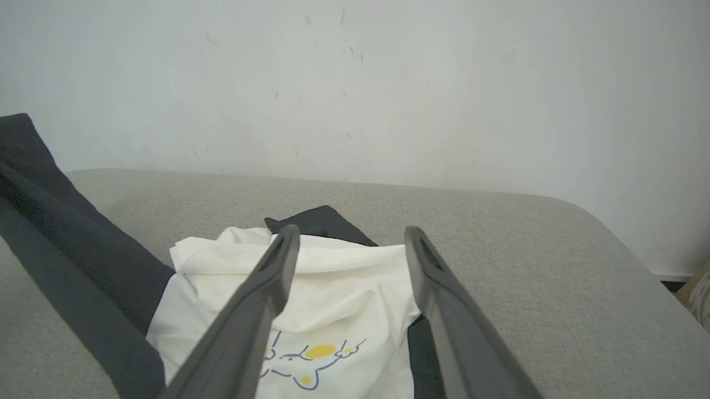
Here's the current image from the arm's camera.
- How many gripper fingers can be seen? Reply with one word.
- Two
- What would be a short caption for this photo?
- Gripper above a black-and-white shirt
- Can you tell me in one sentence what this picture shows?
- Two dark gripper fingers reach over a white garment with black sleeves and a blue and yellow design, lying on a grey fabric surface in front of a pale wall.
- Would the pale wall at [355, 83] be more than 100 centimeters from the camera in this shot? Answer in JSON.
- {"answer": false}
